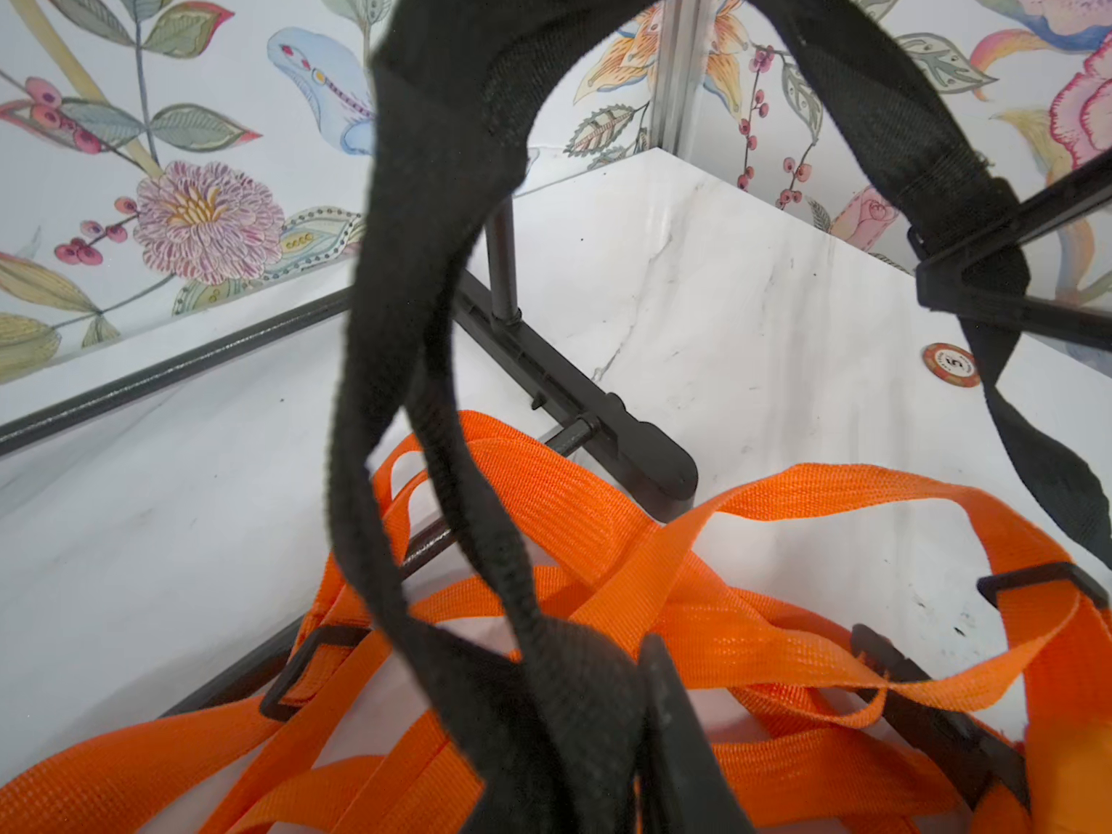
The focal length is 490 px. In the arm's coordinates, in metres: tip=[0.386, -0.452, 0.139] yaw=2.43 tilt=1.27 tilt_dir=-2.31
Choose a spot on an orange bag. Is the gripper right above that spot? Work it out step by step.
Orange bag: pixel (630, 581)
Where the gripper would land: (607, 664)
Offset right in the image ≈ 0.014 m
Offset up in the image ≈ 0.051 m
Image right, in the arm's axes = (cos(yaw), sin(yaw)) = (cos(2.43), sin(2.43)) = (-0.757, 0.653)
Image up, in the arm's axes = (-sin(yaw), cos(yaw)) = (-0.653, -0.757)
Move = offset right × image right + offset up × image up = 0.014 × (-0.757, 0.653) + 0.051 × (-0.653, -0.757) = (-0.044, -0.029) m
Goal = tip + move = (0.386, -0.452) + (-0.044, -0.029) = (0.342, -0.481) m
Distance to move = √((-0.044)² + (-0.029)²) = 0.053 m
Lined up (within 0.02 m)? 0.053 ≥ 0.02, so no
